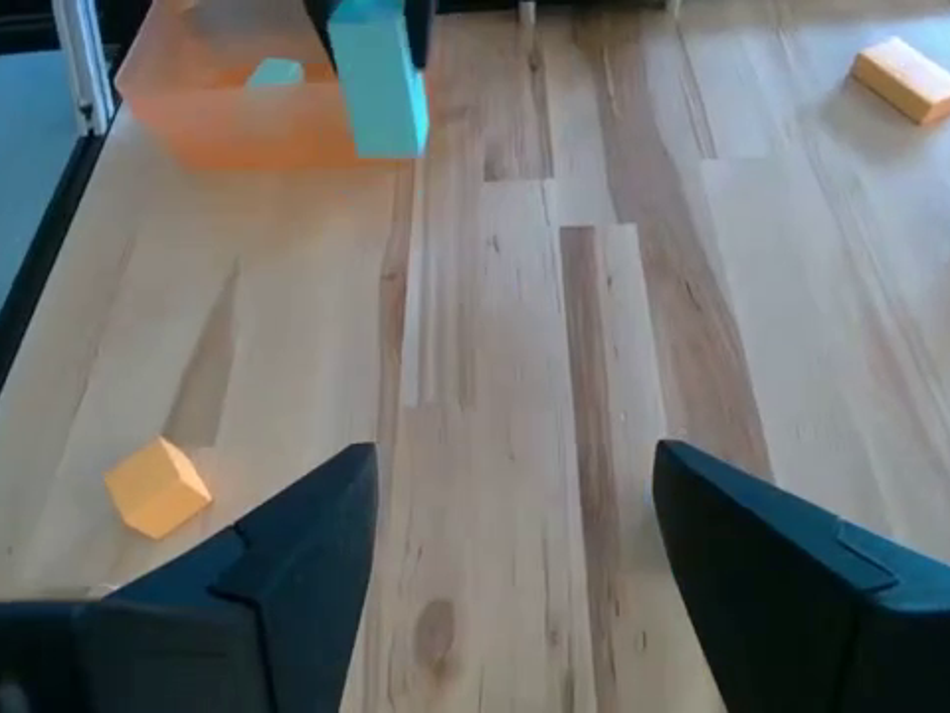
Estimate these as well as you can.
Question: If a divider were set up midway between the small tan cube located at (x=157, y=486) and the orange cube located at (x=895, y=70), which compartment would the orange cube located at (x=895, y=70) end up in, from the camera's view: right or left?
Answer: right

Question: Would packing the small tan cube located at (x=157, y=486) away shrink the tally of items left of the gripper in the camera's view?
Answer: yes

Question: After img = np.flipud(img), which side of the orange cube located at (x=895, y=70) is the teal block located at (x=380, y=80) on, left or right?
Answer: left

